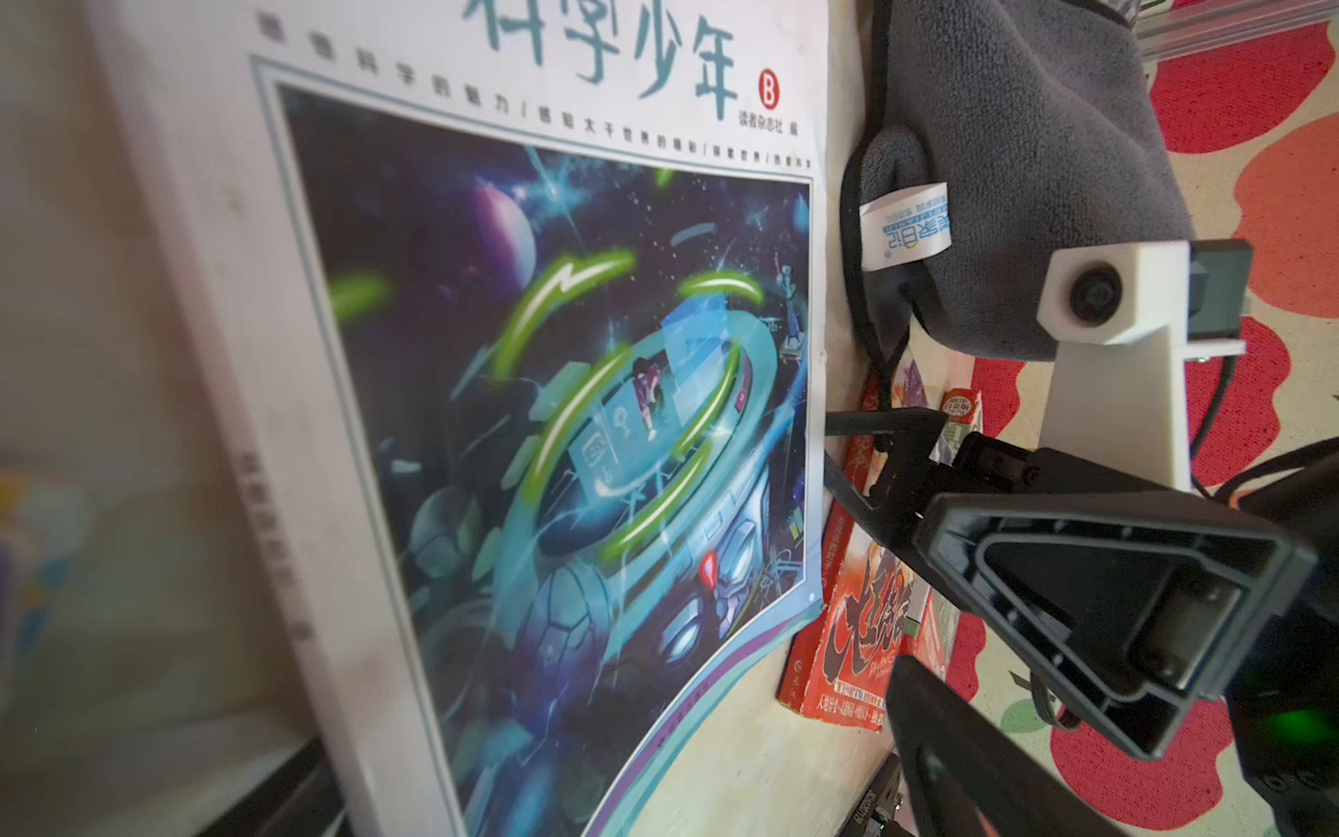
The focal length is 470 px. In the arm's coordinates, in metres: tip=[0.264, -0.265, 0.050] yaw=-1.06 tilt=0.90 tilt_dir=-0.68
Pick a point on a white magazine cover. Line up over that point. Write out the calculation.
White magazine cover: at (490, 210)
Spot straight below the gripper: (569, 617)
Error right in the picture ≈ -0.018 m
Error up in the picture ≈ 0.084 m
Picture right, in the arm's axes = (cos(yaw), sin(yaw)) = (cos(-1.06), sin(-1.06)) = (0.489, -0.872)
Picture up, in the arm's axes = (-sin(yaw), cos(yaw)) = (0.872, 0.489)
Move = error right · picture right + error up · picture up = -0.018 · (0.489, -0.872) + 0.084 · (0.872, 0.489) = (0.064, 0.057) m
Target = tip + move = (0.264, -0.265) + (0.064, 0.057) = (0.328, -0.208) m
Length of the move = √(0.064² + 0.057²) = 0.086 m
Lined up before moving (within 0.02 m)? 0.086 ≥ 0.02, so no
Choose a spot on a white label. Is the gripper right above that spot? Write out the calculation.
White label: at (904, 219)
Spot straight below the gripper: (569, 617)
Error right in the picture ≈ 0.170 m
Error up in the picture ≈ 0.107 m
Picture right, in the arm's axes = (cos(yaw), sin(yaw)) = (cos(-1.06), sin(-1.06)) = (0.489, -0.872)
Picture up, in the arm's axes = (-sin(yaw), cos(yaw)) = (0.872, 0.489)
Move = error right · picture right + error up · picture up = 0.170 · (0.489, -0.872) + 0.107 · (0.872, 0.489) = (0.176, -0.096) m
Target = tip + move = (0.264, -0.265) + (0.176, -0.096) = (0.440, -0.361) m
Length of the move = √(0.176² + (-0.096)²) = 0.200 m
Lined up (within 0.02 m)? 0.200 ≥ 0.02, so no
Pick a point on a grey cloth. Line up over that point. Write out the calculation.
Grey cloth: at (1015, 114)
Spot straight below the gripper: (569, 617)
Error right in the picture ≈ 0.187 m
Error up in the picture ≈ 0.143 m
Picture right, in the arm's axes = (cos(yaw), sin(yaw)) = (cos(-1.06), sin(-1.06)) = (0.489, -0.872)
Picture up, in the arm's axes = (-sin(yaw), cos(yaw)) = (0.872, 0.489)
Move = error right · picture right + error up · picture up = 0.187 · (0.489, -0.872) + 0.143 · (0.872, 0.489) = (0.216, -0.093) m
Target = tip + move = (0.264, -0.265) + (0.216, -0.093) = (0.480, -0.358) m
Length of the move = √(0.216² + (-0.093)²) = 0.235 m
Lined up before moving (within 0.02 m)? 0.235 ≥ 0.02, so no
